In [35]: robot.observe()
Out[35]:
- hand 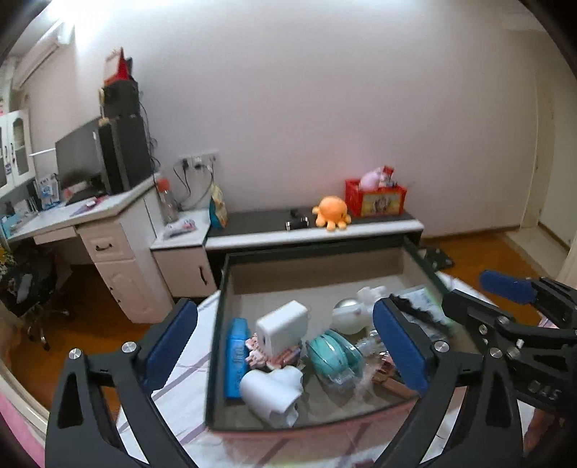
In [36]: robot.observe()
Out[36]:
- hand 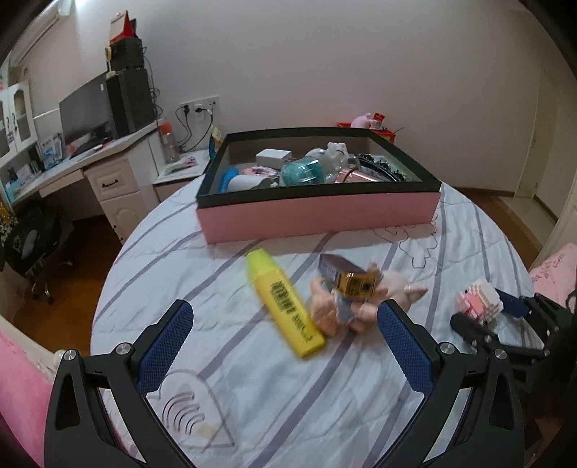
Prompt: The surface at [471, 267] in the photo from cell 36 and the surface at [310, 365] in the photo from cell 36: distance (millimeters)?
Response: 201 mm

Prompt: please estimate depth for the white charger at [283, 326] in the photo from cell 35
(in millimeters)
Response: 178 mm

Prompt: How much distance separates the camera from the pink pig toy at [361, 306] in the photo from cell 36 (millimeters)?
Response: 128 mm

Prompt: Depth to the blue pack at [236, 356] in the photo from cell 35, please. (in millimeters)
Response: 206 mm

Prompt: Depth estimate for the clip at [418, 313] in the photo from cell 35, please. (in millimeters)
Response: 204 mm

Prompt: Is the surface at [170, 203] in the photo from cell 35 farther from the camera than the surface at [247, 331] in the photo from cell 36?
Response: yep

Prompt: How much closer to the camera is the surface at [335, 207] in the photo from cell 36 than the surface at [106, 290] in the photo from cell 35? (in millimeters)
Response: 1045 mm

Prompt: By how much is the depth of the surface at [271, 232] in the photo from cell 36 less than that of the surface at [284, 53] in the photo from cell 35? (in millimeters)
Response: 652 mm

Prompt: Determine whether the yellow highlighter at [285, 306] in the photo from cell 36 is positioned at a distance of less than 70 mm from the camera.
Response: nope

